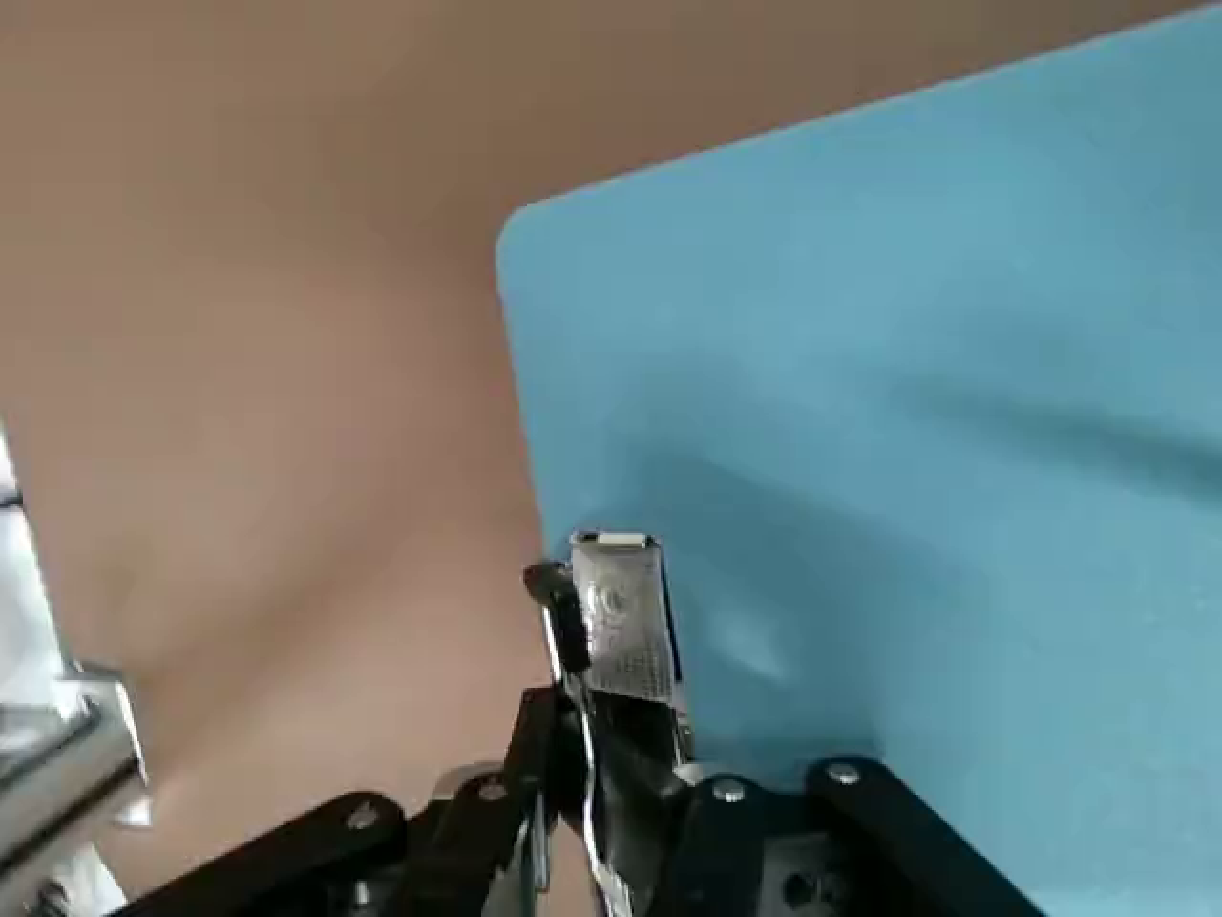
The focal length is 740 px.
Q1. Planning a pinch grasp on the clip: how wide is it? (in m)
A1. 0.015 meters

Q2. The clip, length end to end? (in m)
A2. 0.028 meters

Q3. What is the distance between the camera and the clip? (in m)
A3. 0.126 meters

